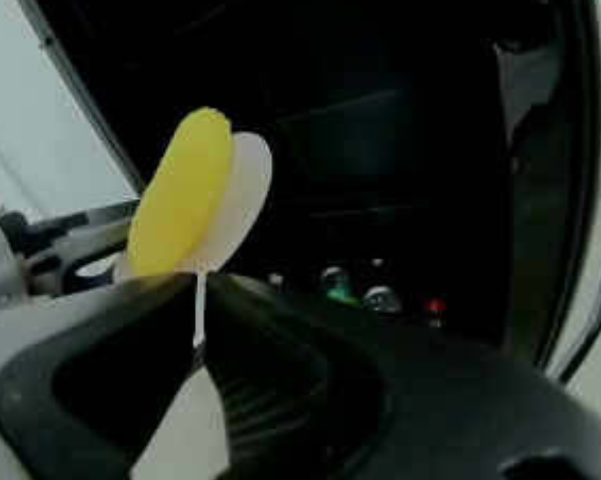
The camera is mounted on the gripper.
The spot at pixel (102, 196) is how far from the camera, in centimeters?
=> Approximately 66.6 cm
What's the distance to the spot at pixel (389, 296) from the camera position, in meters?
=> Approximately 0.579 m
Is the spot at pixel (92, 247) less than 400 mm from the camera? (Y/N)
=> Y
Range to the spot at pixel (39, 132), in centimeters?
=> Approximately 52.0 cm
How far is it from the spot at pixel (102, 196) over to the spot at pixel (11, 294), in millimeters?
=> Approximately 618 mm
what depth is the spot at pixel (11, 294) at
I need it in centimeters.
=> Approximately 14.2 cm
